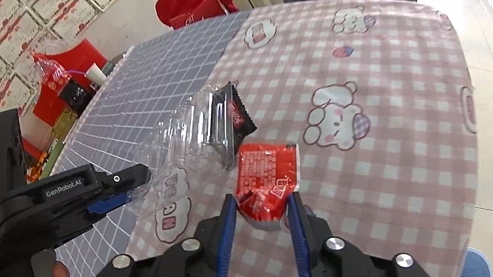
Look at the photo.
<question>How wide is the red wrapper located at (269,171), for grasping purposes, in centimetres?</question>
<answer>3.5 cm</answer>
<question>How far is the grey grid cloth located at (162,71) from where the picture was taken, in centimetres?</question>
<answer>46.9 cm</answer>
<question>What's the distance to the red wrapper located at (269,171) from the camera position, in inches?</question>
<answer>5.4 in</answer>
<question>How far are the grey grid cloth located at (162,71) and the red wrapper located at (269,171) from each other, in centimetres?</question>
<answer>43.7 cm</answer>
